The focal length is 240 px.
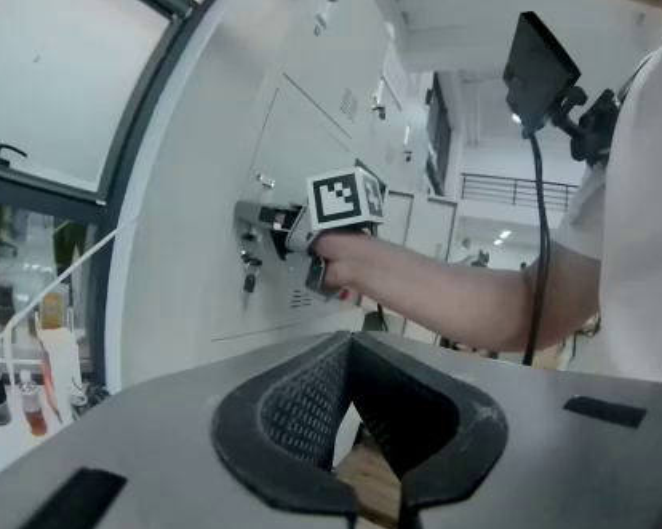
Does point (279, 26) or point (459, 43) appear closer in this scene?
point (279, 26)

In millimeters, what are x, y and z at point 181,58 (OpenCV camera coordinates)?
(-589, -744, 624)

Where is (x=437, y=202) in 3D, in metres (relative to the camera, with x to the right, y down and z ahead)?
(0.364, -0.204, 0.758)

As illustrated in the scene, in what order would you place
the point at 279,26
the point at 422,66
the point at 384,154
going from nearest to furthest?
1. the point at 279,26
2. the point at 384,154
3. the point at 422,66

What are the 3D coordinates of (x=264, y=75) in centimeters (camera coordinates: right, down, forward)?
(-11.1, -29.3, 30.3)

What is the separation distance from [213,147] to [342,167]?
318mm

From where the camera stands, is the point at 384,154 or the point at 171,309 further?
the point at 384,154

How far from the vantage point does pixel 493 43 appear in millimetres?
1015

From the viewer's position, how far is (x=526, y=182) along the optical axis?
4368 millimetres

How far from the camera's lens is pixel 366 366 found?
0.333 feet

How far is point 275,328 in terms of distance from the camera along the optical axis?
50.2cm

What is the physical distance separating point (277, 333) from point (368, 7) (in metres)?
0.883

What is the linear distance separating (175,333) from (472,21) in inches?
91.25

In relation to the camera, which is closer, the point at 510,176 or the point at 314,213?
the point at 314,213

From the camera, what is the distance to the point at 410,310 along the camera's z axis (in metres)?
0.270

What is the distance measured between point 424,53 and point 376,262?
6.411ft

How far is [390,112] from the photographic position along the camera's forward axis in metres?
0.686

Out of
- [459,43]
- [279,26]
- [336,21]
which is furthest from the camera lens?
[459,43]

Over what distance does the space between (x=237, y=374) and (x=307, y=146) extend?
443 mm

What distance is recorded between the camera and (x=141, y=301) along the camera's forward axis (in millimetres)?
284

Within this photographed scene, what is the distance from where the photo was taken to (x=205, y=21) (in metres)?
0.595

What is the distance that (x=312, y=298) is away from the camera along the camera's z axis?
0.582 metres

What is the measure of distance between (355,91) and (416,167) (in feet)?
2.072
